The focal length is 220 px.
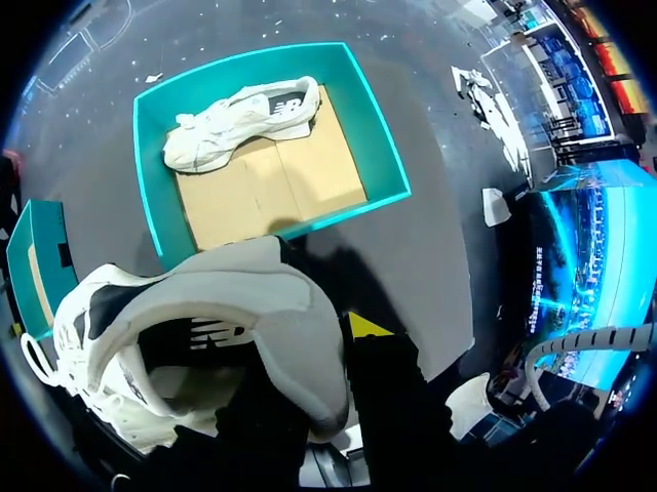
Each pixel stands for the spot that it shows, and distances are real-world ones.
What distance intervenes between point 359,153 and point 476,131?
2.13m

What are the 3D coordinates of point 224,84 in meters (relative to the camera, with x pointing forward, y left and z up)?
(0.272, 0.187, 0.260)

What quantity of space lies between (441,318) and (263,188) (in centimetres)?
57.4

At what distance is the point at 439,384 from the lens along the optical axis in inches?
62.50

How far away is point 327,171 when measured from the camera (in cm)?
41.4

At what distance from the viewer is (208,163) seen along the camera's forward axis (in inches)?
12.50

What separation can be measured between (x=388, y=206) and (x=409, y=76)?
0.41 meters

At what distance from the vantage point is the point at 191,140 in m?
0.27

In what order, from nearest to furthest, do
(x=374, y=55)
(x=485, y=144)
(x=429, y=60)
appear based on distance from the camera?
1. (x=374, y=55)
2. (x=429, y=60)
3. (x=485, y=144)

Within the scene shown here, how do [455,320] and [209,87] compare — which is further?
[455,320]

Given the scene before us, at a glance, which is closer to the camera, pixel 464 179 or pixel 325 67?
pixel 325 67

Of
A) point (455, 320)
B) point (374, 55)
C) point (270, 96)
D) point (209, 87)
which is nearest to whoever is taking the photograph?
point (209, 87)

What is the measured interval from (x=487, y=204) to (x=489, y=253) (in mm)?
482

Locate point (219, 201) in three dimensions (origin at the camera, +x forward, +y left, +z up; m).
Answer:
(0.355, 0.207, 0.063)

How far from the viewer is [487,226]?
1.72 meters

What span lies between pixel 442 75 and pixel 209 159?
93.01 inches

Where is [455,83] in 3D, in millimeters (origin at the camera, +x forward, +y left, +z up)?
(1612, -1292, 1614)

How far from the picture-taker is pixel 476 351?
5.815ft

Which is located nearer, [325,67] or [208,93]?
[208,93]

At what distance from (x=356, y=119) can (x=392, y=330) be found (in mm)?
476

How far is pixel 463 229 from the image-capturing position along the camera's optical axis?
1.59 m

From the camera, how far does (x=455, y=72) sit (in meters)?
1.62

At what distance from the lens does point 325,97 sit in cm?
40.5
